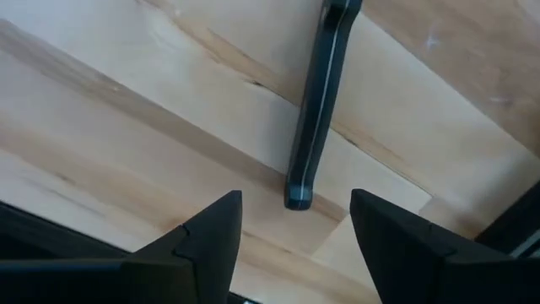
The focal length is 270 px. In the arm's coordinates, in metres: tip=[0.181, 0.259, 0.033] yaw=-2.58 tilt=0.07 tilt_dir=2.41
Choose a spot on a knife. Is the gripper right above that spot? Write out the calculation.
Knife: at (316, 110)
Going straight down, the gripper lands at: (296, 165)
Offset right in the picture ≈ 0.008 m
Offset up in the picture ≈ 0.027 m
Picture right, in the arm's axes = (cos(yaw), sin(yaw)) = (cos(-2.58), sin(-2.58)) = (-0.846, -0.533)
Picture up, in the arm's axes = (-sin(yaw), cos(yaw)) = (0.533, -0.846)
Move = offset right × picture right + offset up × picture up = 0.008 × (-0.846, -0.533) + 0.027 × (0.533, -0.846) = (0.008, -0.027) m
Goal = tip + move = (0.181, 0.259) + (0.008, -0.027) = (0.189, 0.232) m
Length of the move = √(0.008² + (-0.027)²) = 0.028 m
Lined up (within 0.02 m)? 0.028 ≥ 0.02, so no
